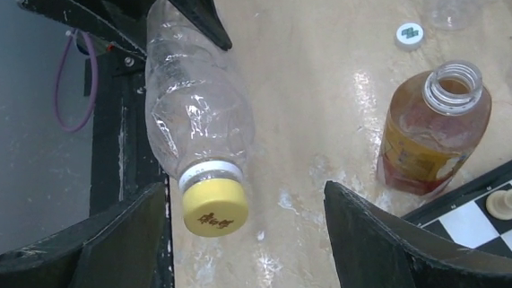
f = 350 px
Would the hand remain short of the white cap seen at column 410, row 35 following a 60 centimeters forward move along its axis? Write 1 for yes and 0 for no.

0

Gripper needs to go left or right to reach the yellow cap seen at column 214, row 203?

Confirmed: left.

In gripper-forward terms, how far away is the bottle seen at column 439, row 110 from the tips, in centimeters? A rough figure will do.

Around 7 centimeters to go.

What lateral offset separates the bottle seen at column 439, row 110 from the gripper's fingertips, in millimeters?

Should be 118 millimeters right.

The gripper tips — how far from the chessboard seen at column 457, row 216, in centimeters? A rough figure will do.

27 centimeters in a straight line.

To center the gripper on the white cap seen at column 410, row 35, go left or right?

It's right for the white cap seen at column 410, row 35.

